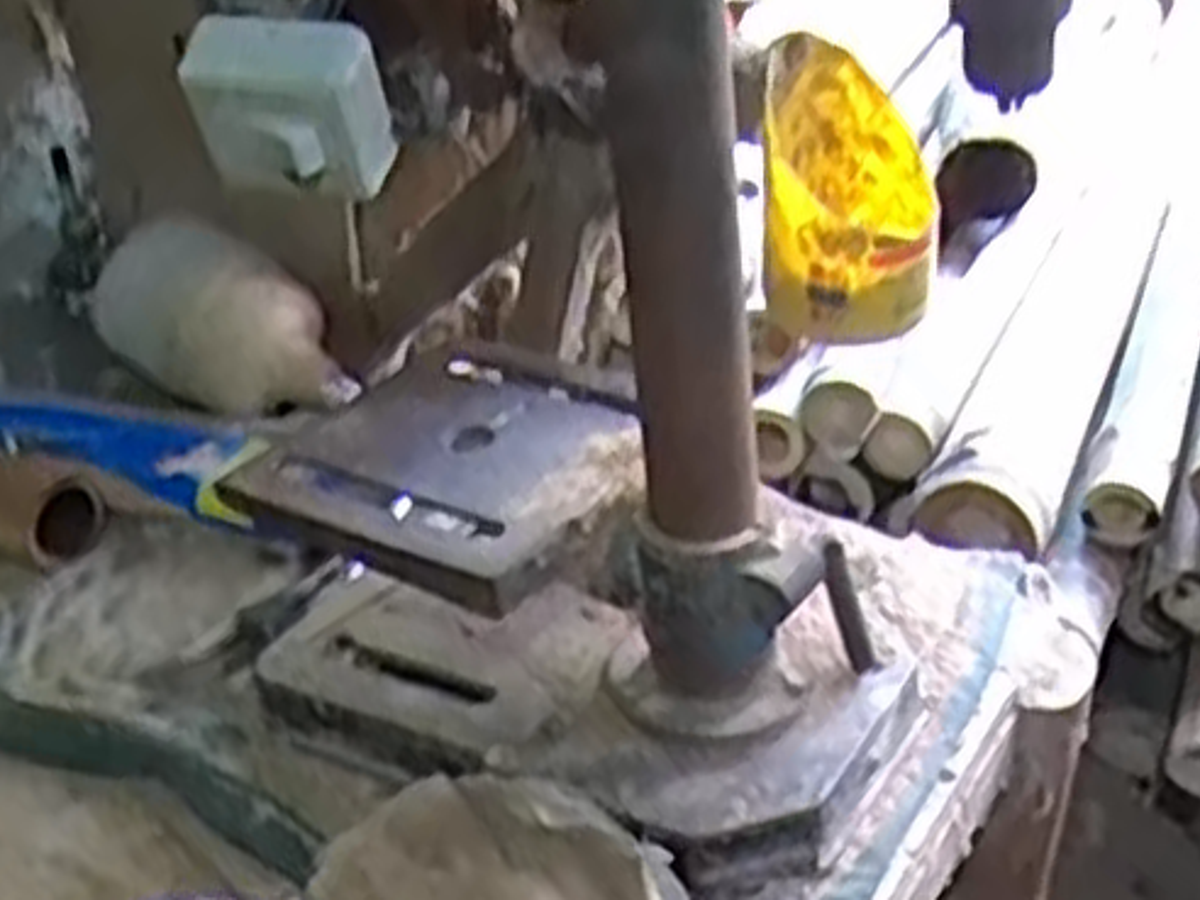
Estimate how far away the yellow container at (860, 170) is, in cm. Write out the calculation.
Endpoints: (839, 44), (842, 345)
True span ≈ 15.8 cm
Apparent span = √((842 − 839)² + (345 − 44)²) = 301 px
Focal length ≈ 1610 px
Distance from the camera = focal length × true span / apparent span = 1610 × 15.8 / 301 = 84.5 cm
